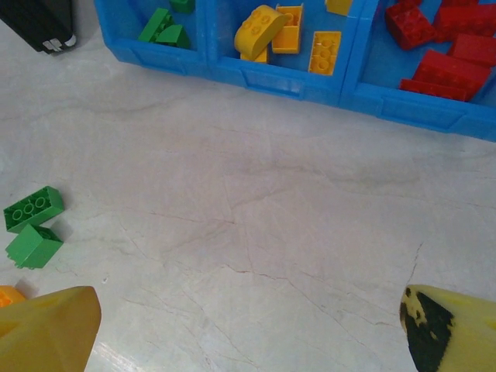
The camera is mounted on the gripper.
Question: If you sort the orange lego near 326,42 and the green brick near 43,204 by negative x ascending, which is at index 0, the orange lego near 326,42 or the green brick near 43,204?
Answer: the orange lego

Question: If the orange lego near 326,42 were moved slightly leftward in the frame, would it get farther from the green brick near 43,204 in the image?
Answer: no

